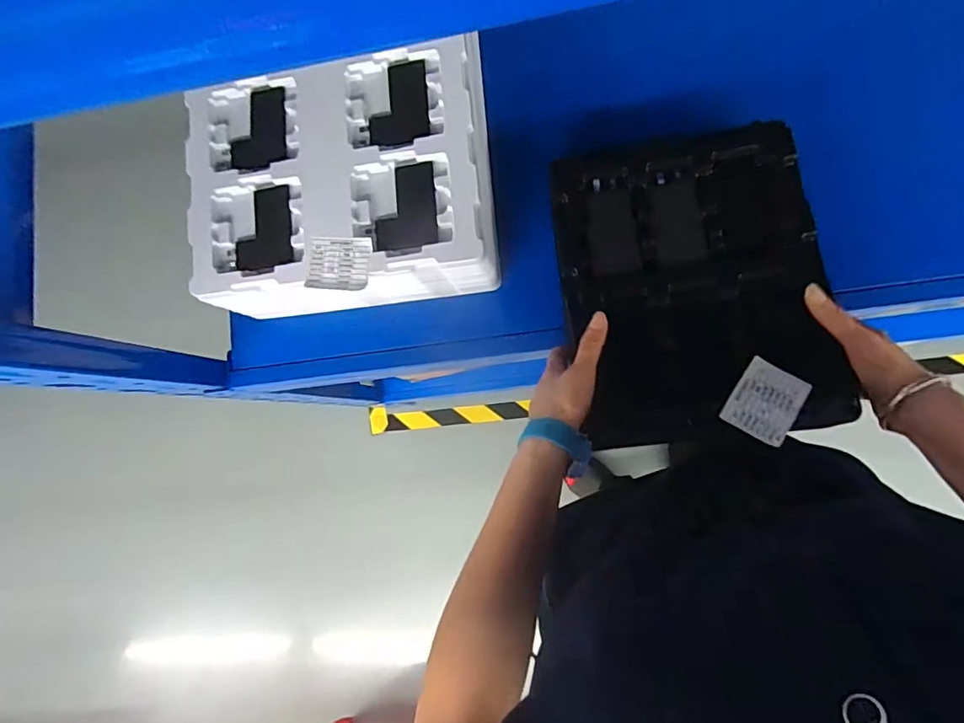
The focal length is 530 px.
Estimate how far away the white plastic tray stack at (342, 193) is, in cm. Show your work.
Opposite edges: (187, 175), (490, 175)
Actual span ≈ 29.6 cm
Apparent span = 490 − 187 = 303 px
Depth = focal length × actual span / apparent span = 530 × 29.6 / 303 = 51.8 cm
